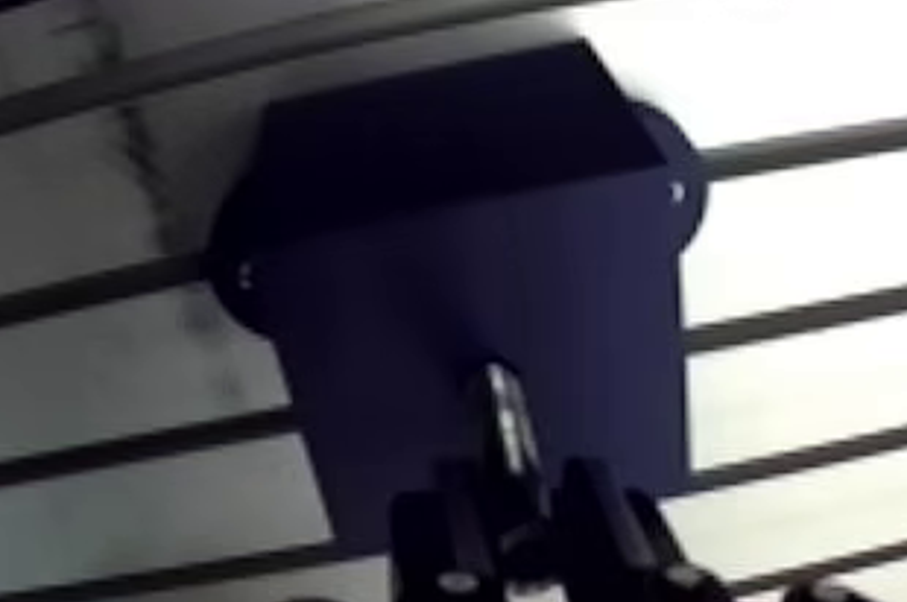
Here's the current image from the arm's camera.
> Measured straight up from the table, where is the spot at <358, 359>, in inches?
2.8 inches
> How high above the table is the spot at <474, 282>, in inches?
2.7 inches
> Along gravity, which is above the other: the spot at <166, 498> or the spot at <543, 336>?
the spot at <543, 336>
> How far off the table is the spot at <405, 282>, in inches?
2.7 inches
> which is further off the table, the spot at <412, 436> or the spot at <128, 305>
the spot at <412, 436>
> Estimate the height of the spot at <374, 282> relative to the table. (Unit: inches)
2.7 inches
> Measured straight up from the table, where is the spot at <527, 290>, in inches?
2.7 inches
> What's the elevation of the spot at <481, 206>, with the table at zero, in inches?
2.7 inches
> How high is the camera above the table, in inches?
9.4 inches
